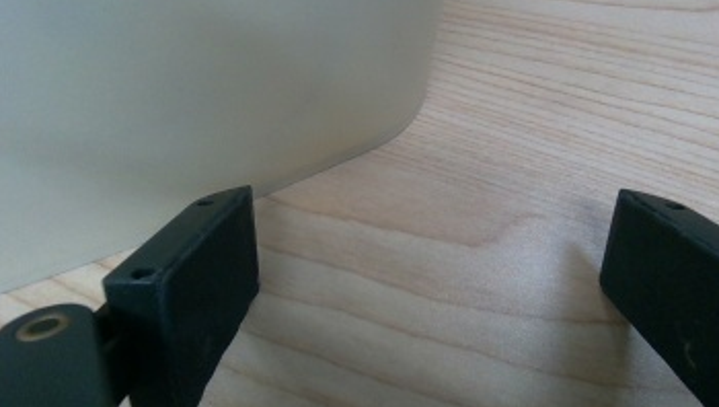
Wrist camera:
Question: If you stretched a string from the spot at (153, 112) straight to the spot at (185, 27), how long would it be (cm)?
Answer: A straight line from the spot at (153, 112) to the spot at (185, 27) would be 1.9 centimetres long.

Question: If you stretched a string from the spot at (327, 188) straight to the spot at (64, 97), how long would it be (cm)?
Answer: A straight line from the spot at (327, 188) to the spot at (64, 97) would be 5.6 centimetres long.

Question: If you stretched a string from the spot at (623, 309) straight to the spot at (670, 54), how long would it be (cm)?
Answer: A straight line from the spot at (623, 309) to the spot at (670, 54) would be 8.7 centimetres long.

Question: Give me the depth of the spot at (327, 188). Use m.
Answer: The camera is separated from the spot at (327, 188) by 0.110 metres.

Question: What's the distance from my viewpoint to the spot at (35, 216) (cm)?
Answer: In camera coordinates, the spot at (35, 216) has a depth of 9.0 centimetres.

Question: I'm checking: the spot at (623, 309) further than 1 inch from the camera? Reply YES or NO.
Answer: YES

